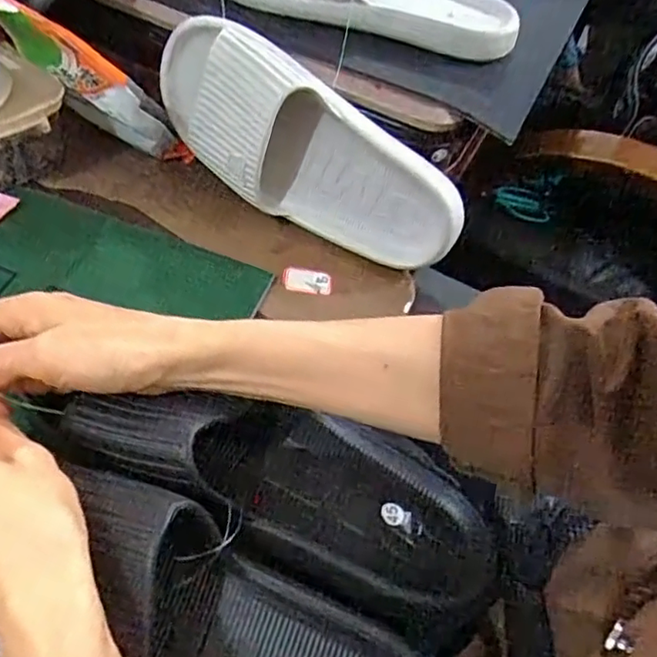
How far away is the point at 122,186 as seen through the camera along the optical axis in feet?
1.632

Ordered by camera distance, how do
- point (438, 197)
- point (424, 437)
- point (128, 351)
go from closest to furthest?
point (128, 351) → point (424, 437) → point (438, 197)

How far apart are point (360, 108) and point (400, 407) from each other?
9.76 inches

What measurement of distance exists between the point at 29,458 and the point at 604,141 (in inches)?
26.79

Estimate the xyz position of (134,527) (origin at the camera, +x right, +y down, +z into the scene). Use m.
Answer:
(-0.095, 0.097, 0.294)

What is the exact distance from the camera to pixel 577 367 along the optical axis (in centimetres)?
29.5

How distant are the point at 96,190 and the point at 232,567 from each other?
1.087 feet

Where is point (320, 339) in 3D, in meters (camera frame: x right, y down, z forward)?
(-0.004, 0.006, 0.317)

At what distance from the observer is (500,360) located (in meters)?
0.309

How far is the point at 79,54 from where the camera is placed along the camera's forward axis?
405mm

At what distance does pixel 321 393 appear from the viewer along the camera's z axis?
32.4cm

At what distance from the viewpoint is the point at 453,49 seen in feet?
1.617

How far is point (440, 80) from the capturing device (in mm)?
481

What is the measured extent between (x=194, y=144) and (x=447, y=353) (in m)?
0.291

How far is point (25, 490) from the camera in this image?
0.824 ft

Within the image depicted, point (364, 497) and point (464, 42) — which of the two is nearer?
point (364, 497)

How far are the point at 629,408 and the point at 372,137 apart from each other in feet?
0.851

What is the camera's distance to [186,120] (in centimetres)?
48.2

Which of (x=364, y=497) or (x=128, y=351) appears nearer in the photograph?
(x=128, y=351)

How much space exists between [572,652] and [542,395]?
0.126m

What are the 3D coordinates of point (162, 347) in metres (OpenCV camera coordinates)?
(-0.085, 0.010, 0.305)

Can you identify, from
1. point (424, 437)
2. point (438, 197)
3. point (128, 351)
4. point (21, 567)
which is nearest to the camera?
point (21, 567)

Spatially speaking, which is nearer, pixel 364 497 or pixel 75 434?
pixel 75 434
